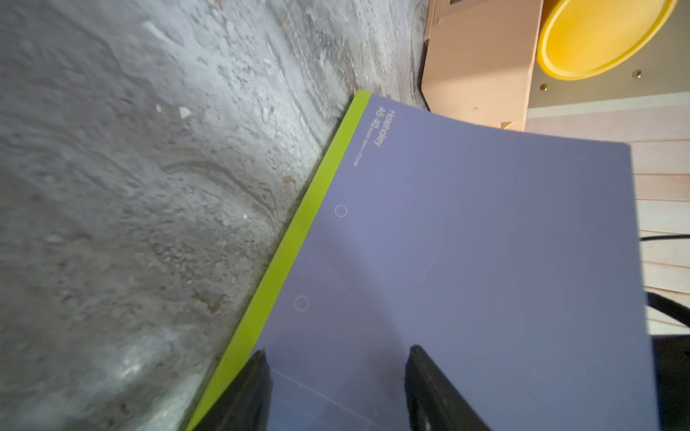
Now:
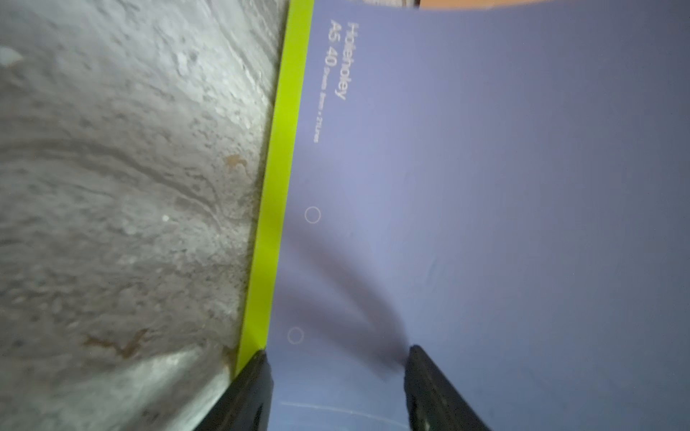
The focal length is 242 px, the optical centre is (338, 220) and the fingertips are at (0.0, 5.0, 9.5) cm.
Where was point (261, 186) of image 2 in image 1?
[302, 199]
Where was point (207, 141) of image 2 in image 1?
[274, 165]
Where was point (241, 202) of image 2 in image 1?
[290, 210]
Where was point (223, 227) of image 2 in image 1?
[277, 227]
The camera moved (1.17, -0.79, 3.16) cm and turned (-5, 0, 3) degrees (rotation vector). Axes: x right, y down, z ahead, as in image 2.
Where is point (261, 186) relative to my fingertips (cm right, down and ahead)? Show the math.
Match in image 1: (302, 199)
Lens distortion: small
Corrected for the turn = (302, 199) rotated by (5, 0, -3) degrees = (300, 179)
Parallax in x = 300 − 261 = 39 px
Pixels from centre = 300 − 338 = -38 px
Depth = (focal length × move right − pixels from centre × move ahead) ÷ parallax = (242 × 1.17 − (-38) × 3.16) ÷ 39 = (283.14 − (-120.08)) ÷ 39 = 403.22 ÷ 39 = 10.3 cm
Right of the camera = (x − centre x) × depth ÷ focal length = (261 − 338) × 10.3 ÷ 242 = -3.3 cm
Down from the camera = (y − centre y) × depth ÷ focal length = (186 − 220) × 10.3 ÷ 242 = -1.4 cm
Offset = (right, down, depth) − fingertips = (-3.3, -1.4, 10.3) − (0.0, 5.0, 9.5) = (-3.3, -6.4, 0.8) cm
Between the fingers? no
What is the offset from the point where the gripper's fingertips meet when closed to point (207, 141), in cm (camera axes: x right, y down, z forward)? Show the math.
Match in image 1: (274, 165)
Lens distortion: small
Corrected for the turn = (274, 165) rotated by (5, 0, -3) degrees = (269, 146)
Parallax in x = 269 − 207 = 62 px
Pixels from centre = 269 − 338 = -69 px
Depth = (focal length × move right − pixels from centre × move ahead) ÷ parallax = (242 × 1.17 − (-69) × 3.16) ÷ 62 = (283.14 − (-218.04)) ÷ 62 = 501.18 ÷ 62 = 8.1 cm
Right of the camera = (x − centre x) × depth ÷ focal length = (207 − 338) × 8.1 ÷ 242 = -4.4 cm
Down from the camera = (y − centre y) × depth ÷ focal length = (141 − 220) × 8.1 ÷ 242 = -2.6 cm
Offset = (right, down, depth) − fingertips = (-4.4, -2.6, 8.1) − (0.0, 5.0, 9.5) = (-4.4, -7.6, -1.4) cm
Between the fingers? no
